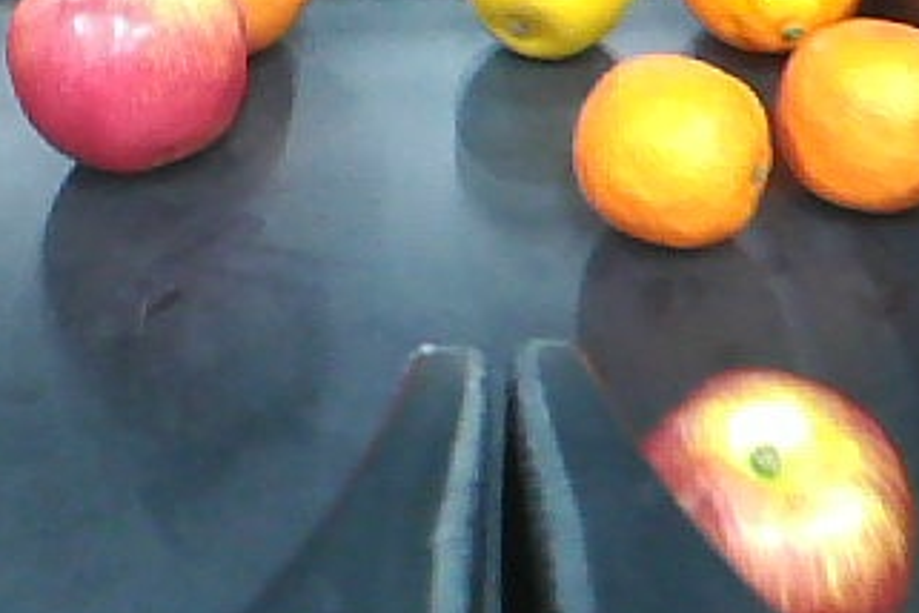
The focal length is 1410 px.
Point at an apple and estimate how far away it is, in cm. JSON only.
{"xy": [124, 41], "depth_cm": 53.3}
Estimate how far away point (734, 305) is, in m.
0.511
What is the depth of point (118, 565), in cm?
41.8
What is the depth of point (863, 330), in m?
0.518
